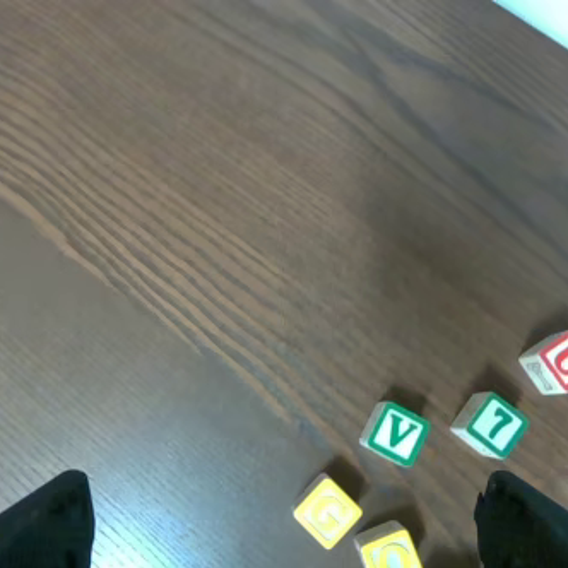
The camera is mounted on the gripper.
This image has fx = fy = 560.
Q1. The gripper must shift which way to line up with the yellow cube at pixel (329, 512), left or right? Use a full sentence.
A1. To center on the yellow cube at pixel (329, 512), the arm must translate right.

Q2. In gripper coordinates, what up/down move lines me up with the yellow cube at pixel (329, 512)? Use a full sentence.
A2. The up/down offset of the yellow cube at pixel (329, 512) from the tool axis, in the gripper's own frame, is 17.9 centimeters down.

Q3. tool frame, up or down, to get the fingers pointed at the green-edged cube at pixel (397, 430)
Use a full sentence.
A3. In the gripper's frame, pointing straight at the green-edged cube at pixel (397, 430) requires the gripper to move down.

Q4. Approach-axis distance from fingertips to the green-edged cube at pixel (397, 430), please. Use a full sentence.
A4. Projected onto the approach axis, the distance from the fingertips to the green-edged cube at pixel (397, 430) comes to 19.8 centimeters.

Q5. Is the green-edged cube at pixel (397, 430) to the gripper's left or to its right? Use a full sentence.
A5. The side of the gripper that the green-edged cube at pixel (397, 430) is on is the right.

